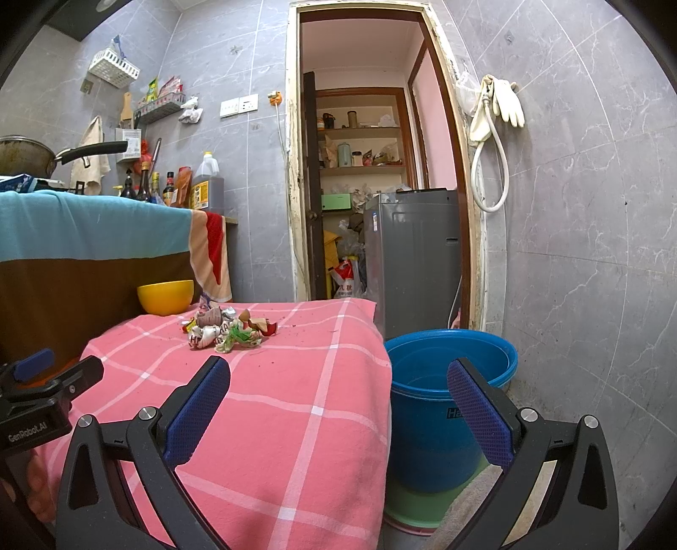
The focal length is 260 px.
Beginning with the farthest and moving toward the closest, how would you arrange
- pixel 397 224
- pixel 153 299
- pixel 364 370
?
1. pixel 397 224
2. pixel 153 299
3. pixel 364 370

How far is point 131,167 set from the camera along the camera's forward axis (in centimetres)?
79.5

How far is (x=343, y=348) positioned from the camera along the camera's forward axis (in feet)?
0.96

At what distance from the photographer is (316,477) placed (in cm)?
14.0

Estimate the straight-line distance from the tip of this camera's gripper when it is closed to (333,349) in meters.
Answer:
0.17

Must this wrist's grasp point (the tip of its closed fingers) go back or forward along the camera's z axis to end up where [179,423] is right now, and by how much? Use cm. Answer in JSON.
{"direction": "back", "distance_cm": 6.7}

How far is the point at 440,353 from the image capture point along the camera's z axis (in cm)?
53.6

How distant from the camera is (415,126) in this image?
1.87 metres

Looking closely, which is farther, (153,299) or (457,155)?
(457,155)

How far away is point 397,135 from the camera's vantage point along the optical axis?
2.07 metres

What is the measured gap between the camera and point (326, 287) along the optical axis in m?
1.86

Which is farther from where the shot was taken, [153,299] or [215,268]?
[215,268]

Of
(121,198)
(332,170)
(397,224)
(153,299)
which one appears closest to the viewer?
(121,198)

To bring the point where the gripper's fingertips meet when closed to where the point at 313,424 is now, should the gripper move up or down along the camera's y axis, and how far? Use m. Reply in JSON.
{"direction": "down", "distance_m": 0.080}

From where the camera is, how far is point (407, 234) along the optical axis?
50.83 inches

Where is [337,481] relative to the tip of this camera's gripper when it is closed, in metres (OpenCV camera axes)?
(0.000, 0.100, 0.011)

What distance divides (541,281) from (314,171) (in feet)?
5.07

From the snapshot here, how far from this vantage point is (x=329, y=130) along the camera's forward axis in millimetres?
2012

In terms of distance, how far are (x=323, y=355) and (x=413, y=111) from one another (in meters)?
2.33

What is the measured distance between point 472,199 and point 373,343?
2.857 ft

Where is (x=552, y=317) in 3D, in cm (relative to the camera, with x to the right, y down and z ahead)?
(69.8, 11.5, 61.7)

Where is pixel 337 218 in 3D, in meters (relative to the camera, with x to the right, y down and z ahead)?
(0.016, -0.498, 1.986)

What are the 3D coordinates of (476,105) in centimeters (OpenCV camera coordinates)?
(53.3, -66.9, 71.1)

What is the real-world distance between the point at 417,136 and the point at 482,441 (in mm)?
2330

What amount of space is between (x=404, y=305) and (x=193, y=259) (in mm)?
1049

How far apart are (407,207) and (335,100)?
1.55 m

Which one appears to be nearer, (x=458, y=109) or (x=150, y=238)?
(x=150, y=238)
